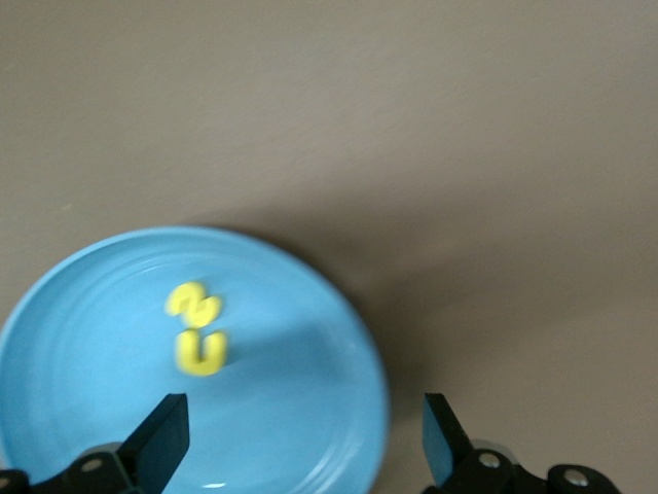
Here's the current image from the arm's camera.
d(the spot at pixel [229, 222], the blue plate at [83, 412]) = 0.132 meters
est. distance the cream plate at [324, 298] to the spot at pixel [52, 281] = Can't see any cream plate
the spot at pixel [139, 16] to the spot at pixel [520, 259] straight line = 0.226 meters
